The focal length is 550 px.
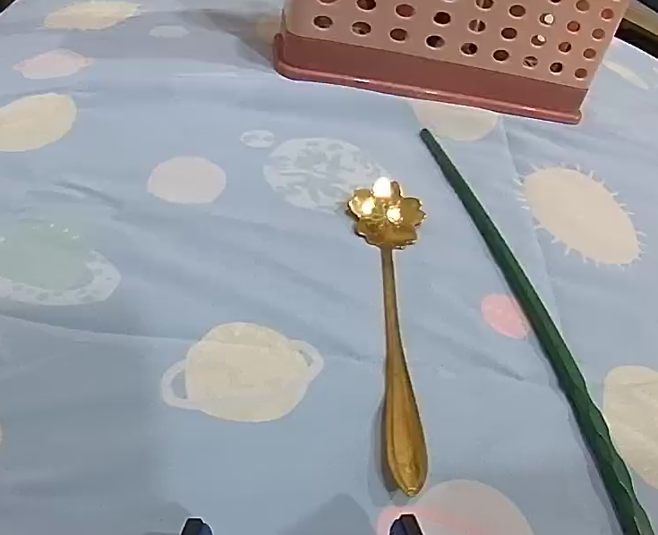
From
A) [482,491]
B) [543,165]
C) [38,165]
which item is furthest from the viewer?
[543,165]

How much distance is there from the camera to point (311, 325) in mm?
170

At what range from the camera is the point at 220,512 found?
124 millimetres

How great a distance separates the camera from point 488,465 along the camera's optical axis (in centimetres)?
14.6

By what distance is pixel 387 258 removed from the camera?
0.643ft

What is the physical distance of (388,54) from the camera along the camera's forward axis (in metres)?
0.273

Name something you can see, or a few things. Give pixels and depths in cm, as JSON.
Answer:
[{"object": "gold spoon", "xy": [394, 335], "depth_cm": 17.3}]

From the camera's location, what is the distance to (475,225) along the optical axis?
219 mm

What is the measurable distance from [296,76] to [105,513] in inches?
9.08

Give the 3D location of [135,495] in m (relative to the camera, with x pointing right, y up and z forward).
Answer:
(-0.049, -0.056, 0.123)

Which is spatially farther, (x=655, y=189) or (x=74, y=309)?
(x=655, y=189)

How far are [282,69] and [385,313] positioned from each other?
0.538ft

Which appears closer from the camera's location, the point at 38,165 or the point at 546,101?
the point at 38,165

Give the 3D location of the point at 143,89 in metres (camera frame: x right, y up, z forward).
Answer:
(-0.088, 0.090, 0.251)

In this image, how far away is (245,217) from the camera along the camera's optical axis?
0.648 feet

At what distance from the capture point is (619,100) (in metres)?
0.366

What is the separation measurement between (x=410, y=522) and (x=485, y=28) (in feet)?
0.812

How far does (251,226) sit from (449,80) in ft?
0.515
